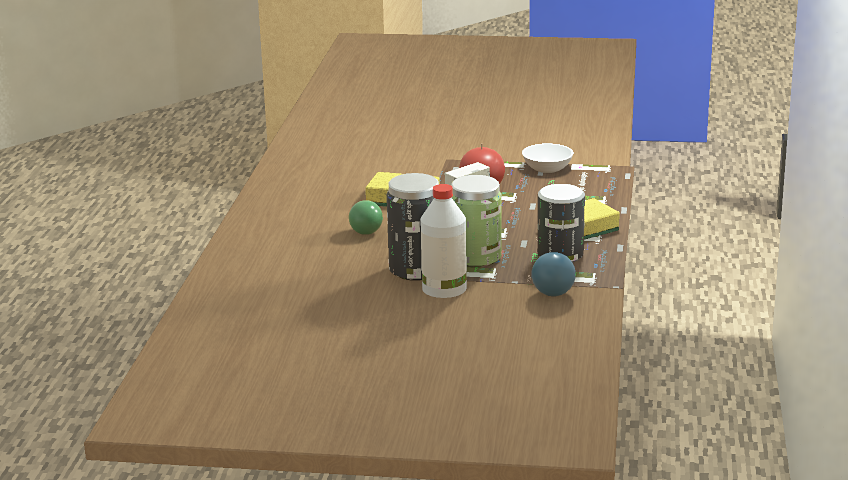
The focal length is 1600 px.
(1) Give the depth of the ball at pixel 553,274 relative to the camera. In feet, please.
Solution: The ball at pixel 553,274 has a depth from the camera of 7.8 ft.
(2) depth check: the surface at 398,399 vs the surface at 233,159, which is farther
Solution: Of the surface at 398,399 and the surface at 233,159, the one farther from the camera is the surface at 233,159.
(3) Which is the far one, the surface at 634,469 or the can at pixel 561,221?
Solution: Of the surface at 634,469 and the can at pixel 561,221, the more remote from the camera is the surface at 634,469.
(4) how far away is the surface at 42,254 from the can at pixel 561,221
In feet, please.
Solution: As the crow flies, the can at pixel 561,221 to the surface at 42,254 is 7.6 ft.
